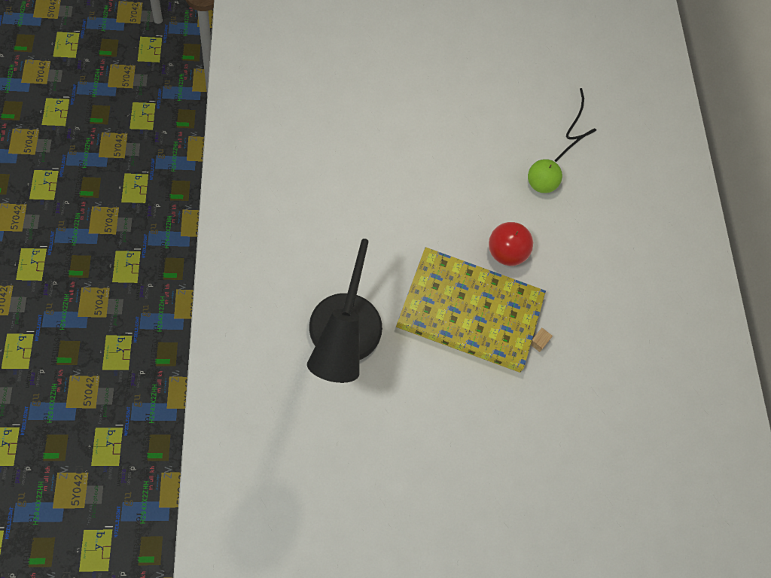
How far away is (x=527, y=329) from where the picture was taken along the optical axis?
5.093ft

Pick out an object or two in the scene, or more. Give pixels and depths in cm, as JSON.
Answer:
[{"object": "book", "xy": [472, 309], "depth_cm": 155.5}]

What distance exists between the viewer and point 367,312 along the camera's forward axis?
1.535 m

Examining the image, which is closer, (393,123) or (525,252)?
(525,252)

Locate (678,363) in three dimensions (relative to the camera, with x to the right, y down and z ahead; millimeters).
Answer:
(548, 138, 1588)

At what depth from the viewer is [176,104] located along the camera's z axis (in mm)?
2646

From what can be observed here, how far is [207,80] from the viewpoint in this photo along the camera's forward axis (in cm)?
253.0

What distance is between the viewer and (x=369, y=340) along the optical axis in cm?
151.3

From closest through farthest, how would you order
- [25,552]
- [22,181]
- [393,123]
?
[393,123] → [25,552] → [22,181]

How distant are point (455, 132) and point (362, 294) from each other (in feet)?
1.378

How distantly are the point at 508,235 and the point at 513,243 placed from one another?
0.061 ft

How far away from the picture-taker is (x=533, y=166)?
65.92 inches

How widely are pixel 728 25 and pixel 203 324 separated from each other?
1356 millimetres

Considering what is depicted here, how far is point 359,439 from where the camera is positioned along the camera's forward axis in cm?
145.6

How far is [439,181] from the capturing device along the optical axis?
66.53 inches

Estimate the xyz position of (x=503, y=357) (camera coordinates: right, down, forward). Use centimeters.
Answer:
(21.1, 12.2, 152.4)

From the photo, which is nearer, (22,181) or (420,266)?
(420,266)

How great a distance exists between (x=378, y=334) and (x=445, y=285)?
0.159 meters
